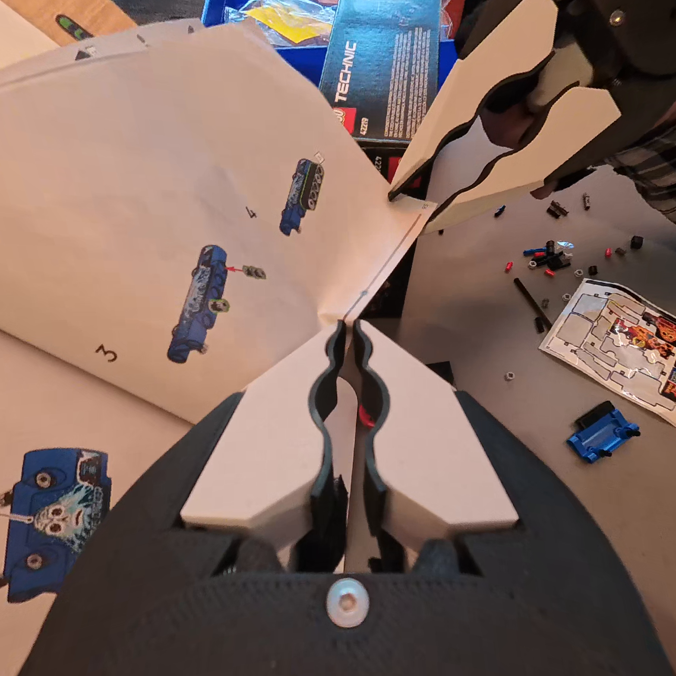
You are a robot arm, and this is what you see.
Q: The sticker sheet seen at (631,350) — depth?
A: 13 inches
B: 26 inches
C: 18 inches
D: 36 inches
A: A
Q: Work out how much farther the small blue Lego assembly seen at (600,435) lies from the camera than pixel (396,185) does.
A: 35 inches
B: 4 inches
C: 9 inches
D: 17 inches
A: B
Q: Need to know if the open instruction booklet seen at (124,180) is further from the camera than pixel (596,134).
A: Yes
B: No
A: B
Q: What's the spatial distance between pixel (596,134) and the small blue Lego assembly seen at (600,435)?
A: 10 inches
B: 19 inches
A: A
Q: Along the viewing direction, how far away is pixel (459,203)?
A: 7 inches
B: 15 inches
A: A
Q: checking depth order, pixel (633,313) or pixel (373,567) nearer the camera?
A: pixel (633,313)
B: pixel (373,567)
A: B
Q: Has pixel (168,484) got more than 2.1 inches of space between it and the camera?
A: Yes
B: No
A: A
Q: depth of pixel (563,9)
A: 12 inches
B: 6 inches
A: B
